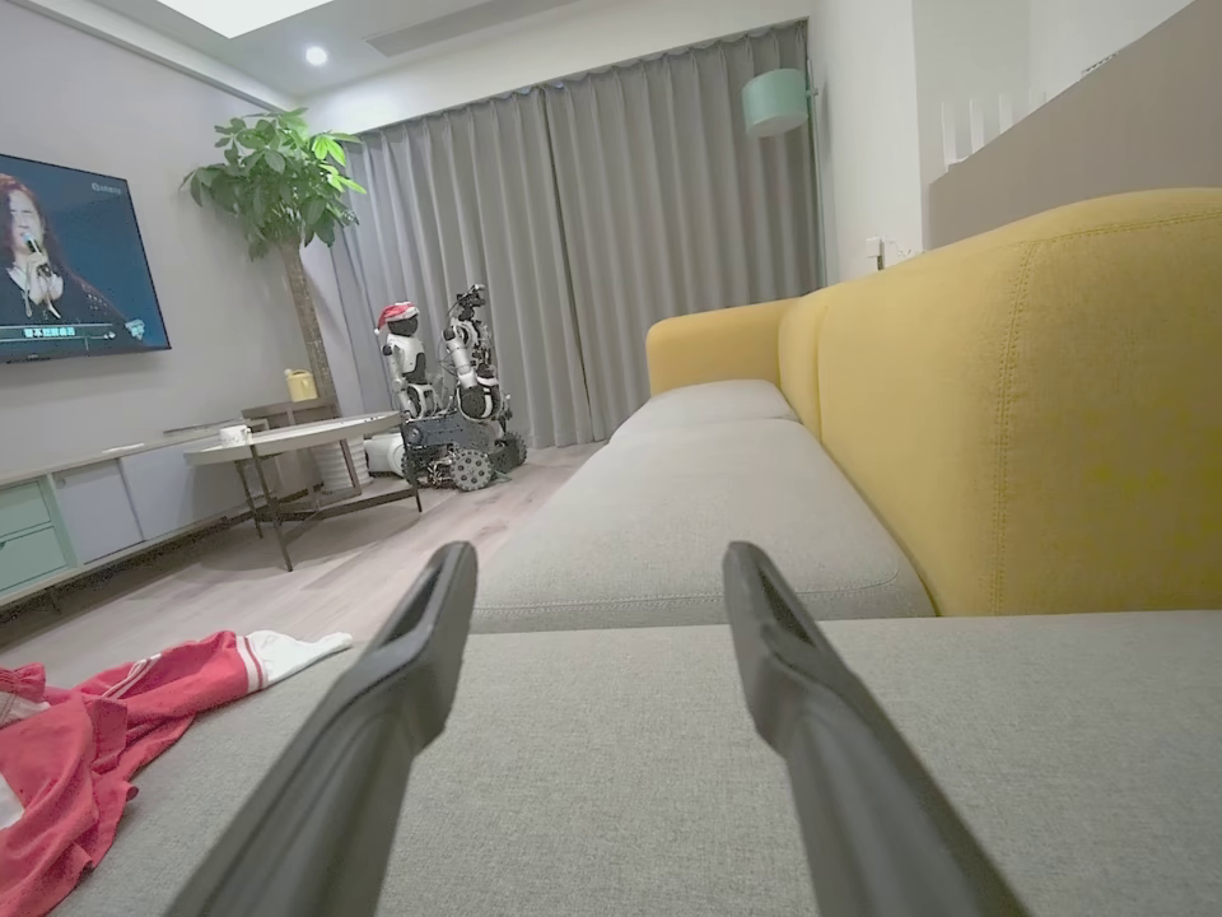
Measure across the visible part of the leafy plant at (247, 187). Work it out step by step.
Real size ≈ 73.3 cm
Opposite edges: (194, 197), (342, 171)
Size in pixels = sqrt((342 - 194)^2 + (197 - 171)^2) = 150 px
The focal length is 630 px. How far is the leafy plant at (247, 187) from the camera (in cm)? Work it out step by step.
Depth = focal length * real size / size in pixels = 630 * 73.3 / 150 = 307.9 cm
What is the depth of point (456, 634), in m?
0.095
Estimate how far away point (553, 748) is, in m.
0.375
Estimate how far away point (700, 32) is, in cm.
328.8
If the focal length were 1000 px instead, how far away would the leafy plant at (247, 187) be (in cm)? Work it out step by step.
Depth = focal length * real size / size in pixels = 1000 * 73.3 / 150 = 488.7 cm
